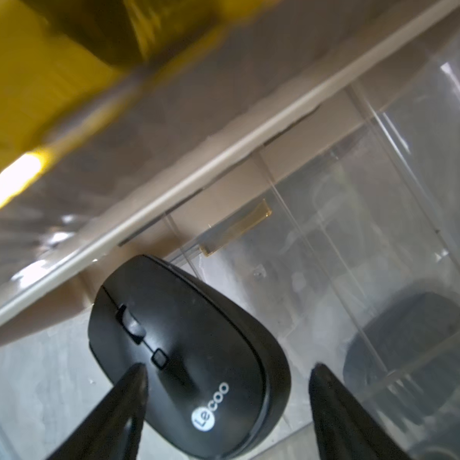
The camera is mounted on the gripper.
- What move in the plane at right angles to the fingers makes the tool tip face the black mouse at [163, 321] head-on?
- 2.9 centimeters left / 0.2 centimeters up
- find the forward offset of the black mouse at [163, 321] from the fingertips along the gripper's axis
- approx. 2.3 centimeters
